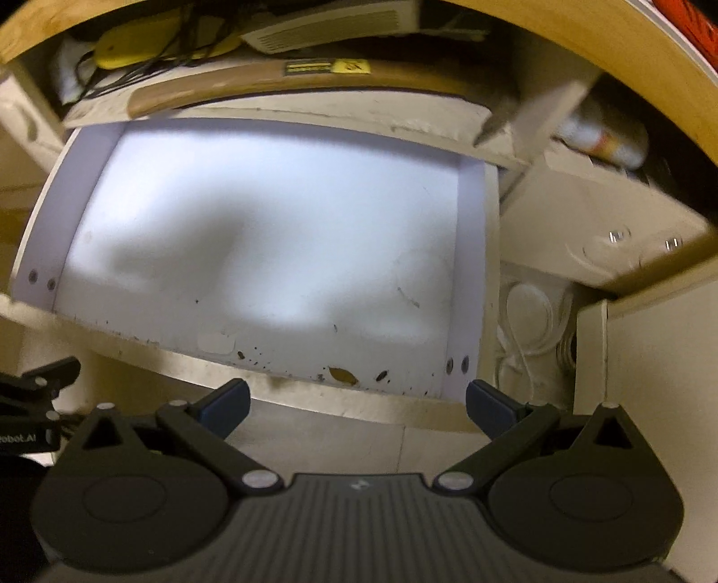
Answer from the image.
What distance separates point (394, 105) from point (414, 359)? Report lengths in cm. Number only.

19.8

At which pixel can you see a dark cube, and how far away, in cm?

Dark cube not visible

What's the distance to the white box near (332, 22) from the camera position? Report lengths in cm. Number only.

18.5

